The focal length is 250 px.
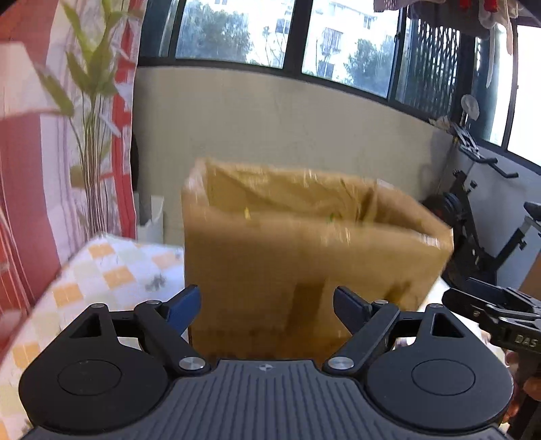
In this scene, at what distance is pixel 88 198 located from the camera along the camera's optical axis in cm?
49.7

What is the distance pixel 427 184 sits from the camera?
163.0 centimetres

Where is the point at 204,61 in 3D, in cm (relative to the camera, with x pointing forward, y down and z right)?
(119.2, -96.5, -35.9)

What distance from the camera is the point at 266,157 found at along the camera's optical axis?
1406mm

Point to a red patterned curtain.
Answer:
(27, 169)

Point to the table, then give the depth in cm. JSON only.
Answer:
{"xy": [112, 271], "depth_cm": 41.7}

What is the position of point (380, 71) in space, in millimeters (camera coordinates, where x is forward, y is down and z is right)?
(1357, -1077, 782)

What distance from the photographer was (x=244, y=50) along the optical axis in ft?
4.012

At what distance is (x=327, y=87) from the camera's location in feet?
4.186

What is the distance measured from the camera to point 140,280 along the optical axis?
415 mm

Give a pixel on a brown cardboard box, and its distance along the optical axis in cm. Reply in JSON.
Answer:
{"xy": [304, 244], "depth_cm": 20.3}

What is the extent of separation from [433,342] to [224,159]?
4.618 ft

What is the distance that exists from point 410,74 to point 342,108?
0.757 metres

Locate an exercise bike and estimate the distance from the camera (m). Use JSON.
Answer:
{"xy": [468, 217], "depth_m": 1.186}

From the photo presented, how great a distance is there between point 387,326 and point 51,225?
550 mm

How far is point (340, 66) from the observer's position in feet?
4.350

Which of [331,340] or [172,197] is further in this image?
[172,197]

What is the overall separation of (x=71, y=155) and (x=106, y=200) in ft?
0.656

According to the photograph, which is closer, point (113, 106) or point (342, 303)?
point (342, 303)

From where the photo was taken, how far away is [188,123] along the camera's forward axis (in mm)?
1241
